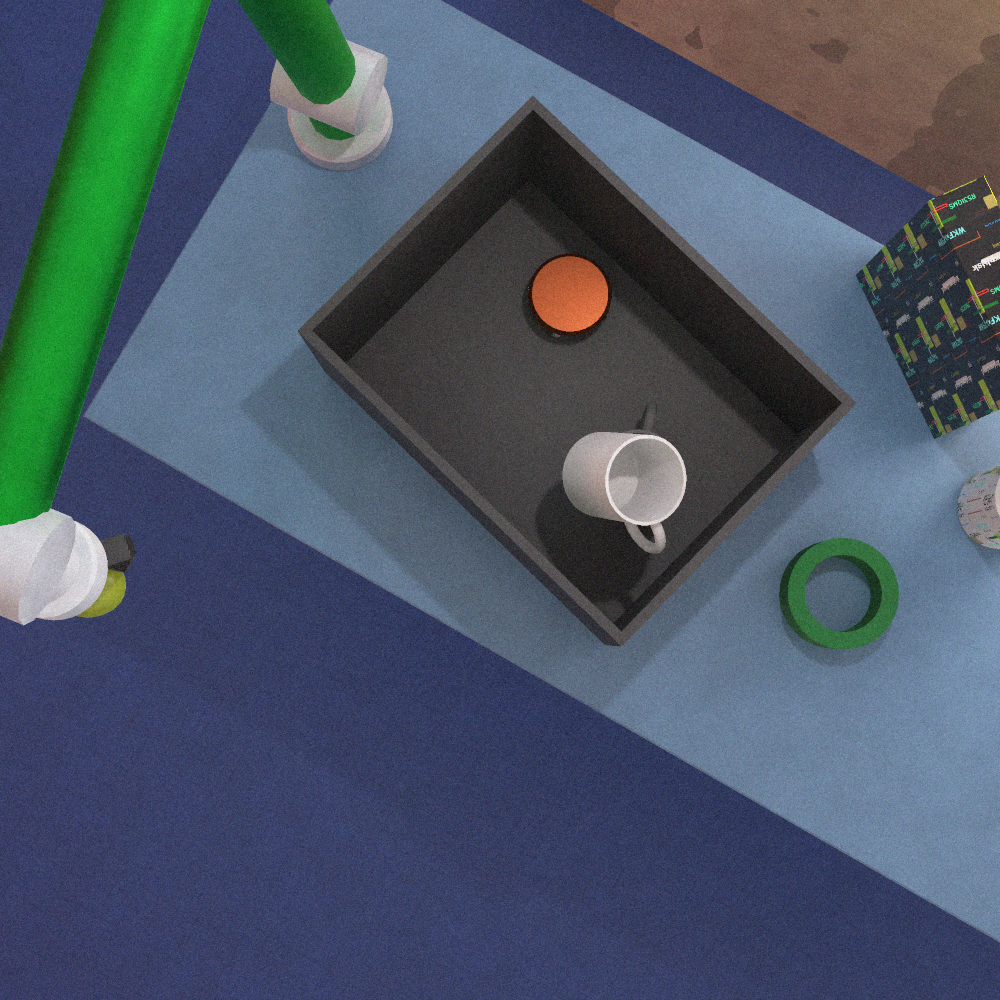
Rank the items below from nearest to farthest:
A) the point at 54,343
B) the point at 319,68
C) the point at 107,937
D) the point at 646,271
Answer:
the point at 54,343 → the point at 319,68 → the point at 646,271 → the point at 107,937

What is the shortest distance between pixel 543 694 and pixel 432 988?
44.0 cm

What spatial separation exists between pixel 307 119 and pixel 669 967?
1287mm

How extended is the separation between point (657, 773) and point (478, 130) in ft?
3.311

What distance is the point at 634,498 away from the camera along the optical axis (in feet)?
4.842

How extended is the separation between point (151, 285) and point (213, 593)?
18.15 inches

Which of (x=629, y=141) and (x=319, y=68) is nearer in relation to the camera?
(x=319, y=68)

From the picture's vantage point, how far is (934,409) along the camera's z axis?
1.559 metres

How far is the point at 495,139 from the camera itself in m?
1.402

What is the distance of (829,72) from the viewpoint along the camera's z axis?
210.6 centimetres

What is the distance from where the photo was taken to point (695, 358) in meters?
1.604

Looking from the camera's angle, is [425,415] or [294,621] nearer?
[425,415]

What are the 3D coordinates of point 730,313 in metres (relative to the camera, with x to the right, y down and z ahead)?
(0.211, -0.171, 1.431)

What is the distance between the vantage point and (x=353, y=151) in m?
1.591

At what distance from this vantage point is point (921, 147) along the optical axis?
2170 millimetres

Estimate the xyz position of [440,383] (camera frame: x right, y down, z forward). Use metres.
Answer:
(-0.061, -0.120, 1.602)

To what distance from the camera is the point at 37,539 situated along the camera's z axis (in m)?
1.051

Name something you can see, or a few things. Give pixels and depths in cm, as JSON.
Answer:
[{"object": "mug", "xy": [631, 482], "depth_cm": 148.1}]
